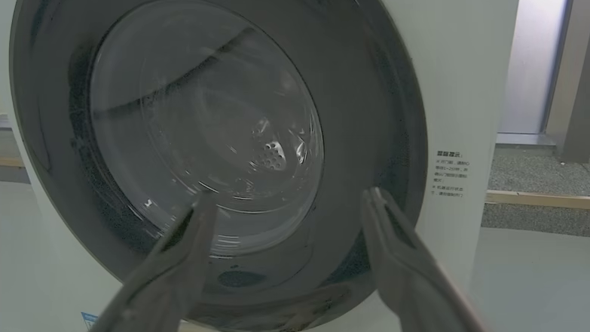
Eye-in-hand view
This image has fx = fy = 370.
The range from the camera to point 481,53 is 31.5 centimeters.
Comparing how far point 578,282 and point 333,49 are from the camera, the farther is point 578,282.
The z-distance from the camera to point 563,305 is 80.9 centimeters.
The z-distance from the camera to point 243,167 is 46.2 centimeters.
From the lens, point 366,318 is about 46.5 centimeters away.
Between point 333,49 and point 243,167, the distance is 20.1 centimeters.
